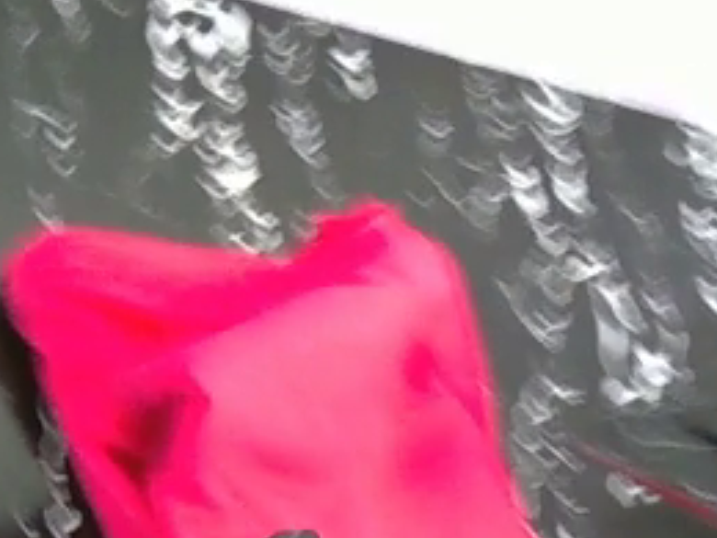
Query: depth of point (428, 136)
[cm] Just the number.
Result: 57.1
Query: Is point (459, 183) in front of point (164, 390), as seen from the camera?
Result: no
Query: How far does point (130, 147) lie from the point of view of this shot (cm)? Just the number.
Result: 47.9
Query: How long would a straight line from point (130, 147) to point (459, 183) be (cm)? Just the number.
Result: 16.8
Query: Which object lies further away from the lens, point (188, 172) or point (64, 434)?
Result: point (188, 172)
Query: How far is point (64, 434) located from point (130, 31) (cm)? Just the number.
Result: 19.8
Query: I'd like to know the distance between point (428, 136) and point (188, 172). [cm] Just the number.
Result: 13.9
Query: Where along the depth axis is point (130, 31), counting from the camera (cm)? Just the number.
Result: 51.1
